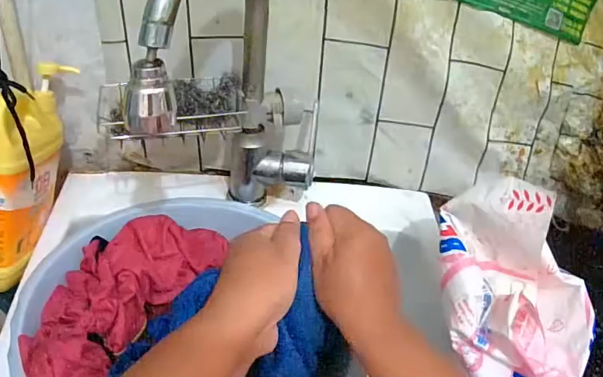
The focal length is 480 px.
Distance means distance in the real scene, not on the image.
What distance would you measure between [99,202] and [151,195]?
2.60 inches

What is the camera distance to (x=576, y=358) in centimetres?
42.2

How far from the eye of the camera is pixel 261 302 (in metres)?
0.326

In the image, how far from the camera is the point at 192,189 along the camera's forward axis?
59.8 centimetres

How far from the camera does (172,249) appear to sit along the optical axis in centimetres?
49.3

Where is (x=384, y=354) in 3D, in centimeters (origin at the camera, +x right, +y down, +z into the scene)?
(6.3, 12.1, 33.8)

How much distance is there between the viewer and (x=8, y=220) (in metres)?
0.427

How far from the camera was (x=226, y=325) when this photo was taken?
0.308 metres

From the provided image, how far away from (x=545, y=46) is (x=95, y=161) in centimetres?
61.1

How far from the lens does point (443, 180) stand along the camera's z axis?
63.4 cm

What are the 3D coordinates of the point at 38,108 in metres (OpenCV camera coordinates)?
(-0.282, -0.101, 0.467)

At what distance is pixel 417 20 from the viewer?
508 millimetres

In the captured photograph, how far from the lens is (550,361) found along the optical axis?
17.44 inches

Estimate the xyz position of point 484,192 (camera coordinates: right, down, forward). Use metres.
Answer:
(0.180, -0.002, 0.451)
